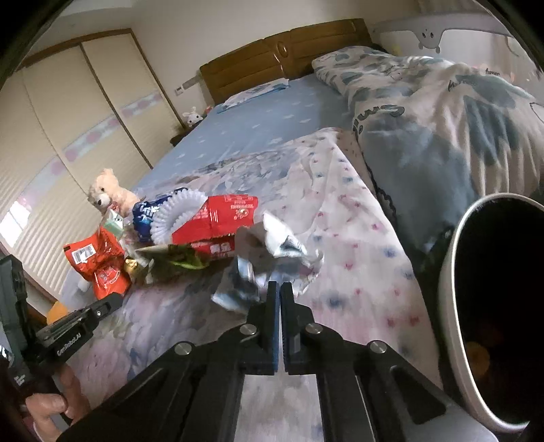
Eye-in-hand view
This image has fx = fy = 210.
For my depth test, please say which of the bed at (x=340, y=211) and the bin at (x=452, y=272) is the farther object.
bed
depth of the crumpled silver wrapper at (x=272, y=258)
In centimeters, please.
12.5
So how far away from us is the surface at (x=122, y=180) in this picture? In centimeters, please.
141.4
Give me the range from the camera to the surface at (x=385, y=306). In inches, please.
4.6
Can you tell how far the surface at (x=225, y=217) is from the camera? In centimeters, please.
17.3
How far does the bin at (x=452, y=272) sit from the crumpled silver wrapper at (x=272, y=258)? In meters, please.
0.115
